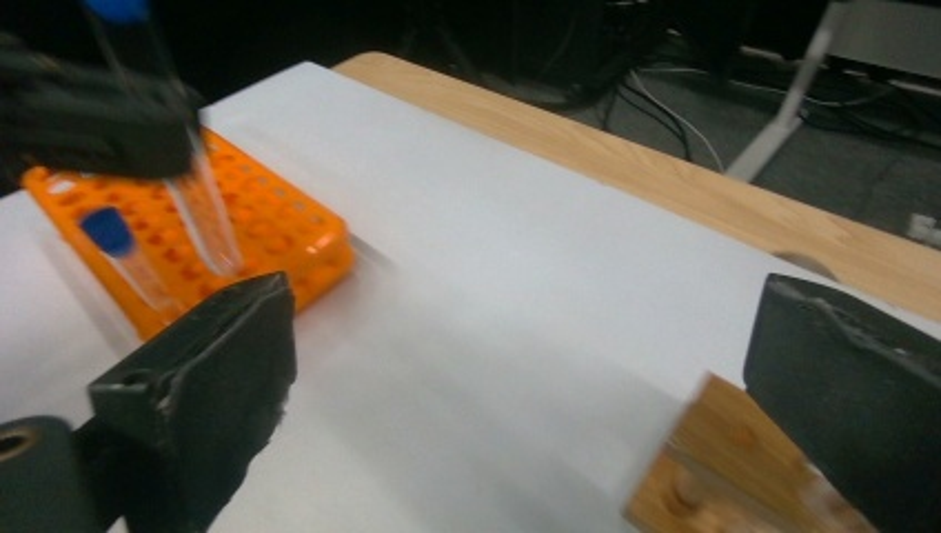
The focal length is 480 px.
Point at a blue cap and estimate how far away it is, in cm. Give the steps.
Location: (103, 225)
Endpoints: (96, 210), (119, 256)
Apparent size = √((119 - 96)² + (256 - 210)²) = 51 px
Actual size ≈ 2.1 cm
Distance from the camera = focal length · actual size / apparent size = 480 · 2.1 / 51 = 19.8 cm
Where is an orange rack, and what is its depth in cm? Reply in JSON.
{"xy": [291, 236], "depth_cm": 29.5}
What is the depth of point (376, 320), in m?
0.31
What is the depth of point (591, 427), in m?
0.25
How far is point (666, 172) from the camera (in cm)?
42.7
